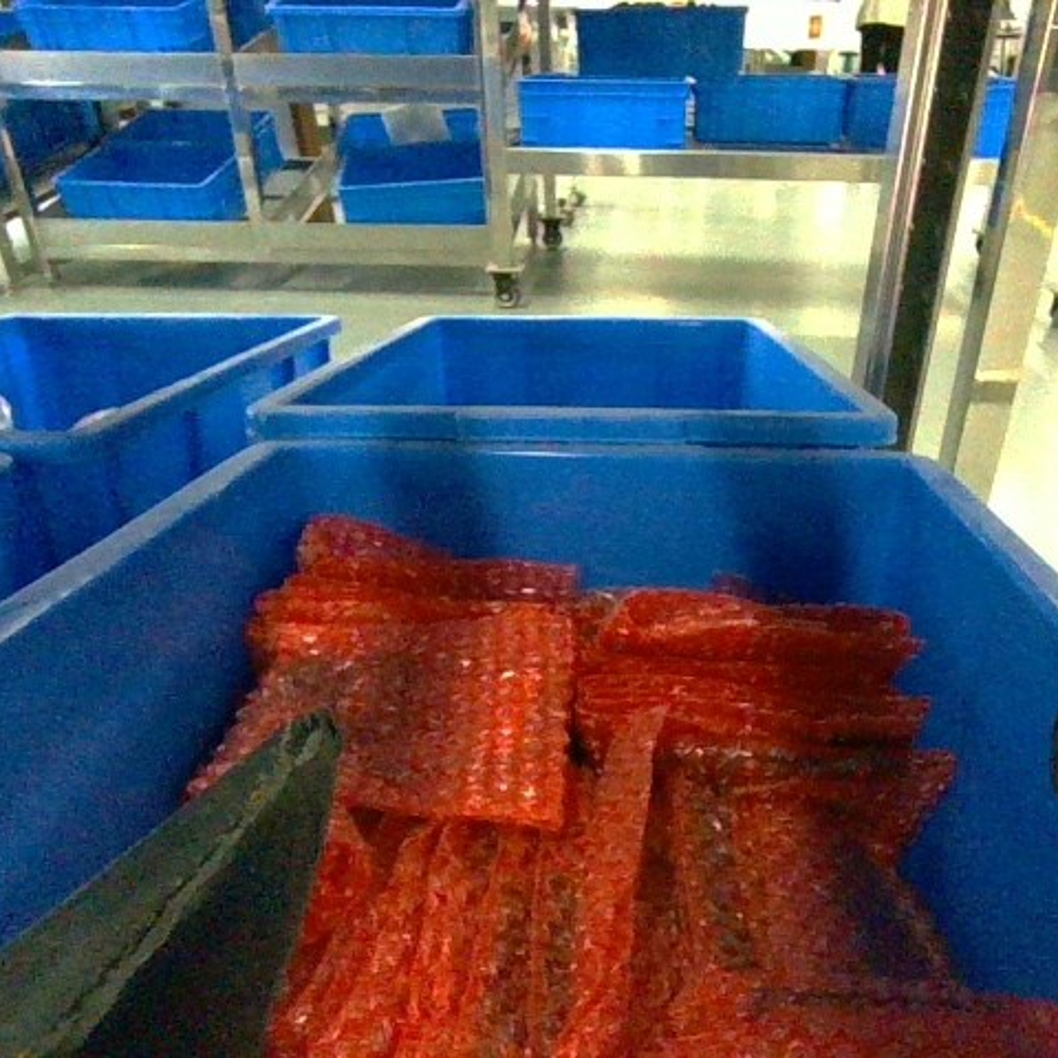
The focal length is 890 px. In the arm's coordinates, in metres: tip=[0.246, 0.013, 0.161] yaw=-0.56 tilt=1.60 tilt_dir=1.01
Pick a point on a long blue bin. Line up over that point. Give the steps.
Long blue bin: at (102, 649)
Spot straight below the gripper: below the picture
Offset right in the picture ≈ -0.185 m
Offset up in the picture ≈ 0.167 m
Picture right, in the arm's axes = (cos(yaw), sin(yaw)) = (cos(-0.56), sin(-0.56)) = (0.847, -0.531)
Picture up, in the arm's axes = (-sin(yaw), cos(yaw)) = (0.531, 0.847)
Move = offset right × picture right + offset up × picture up = -0.185 × (0.847, -0.531) + 0.167 × (0.531, 0.847) = (-0.068, 0.240) m
Target = tip + move = (0.246, 0.013) + (-0.068, 0.240) = (0.178, 0.253) m
Distance to move = √((-0.068)² + 0.240²) = 0.249 m
Lined up before the move (within 0.02 m)? 0.249 ≥ 0.02, so no
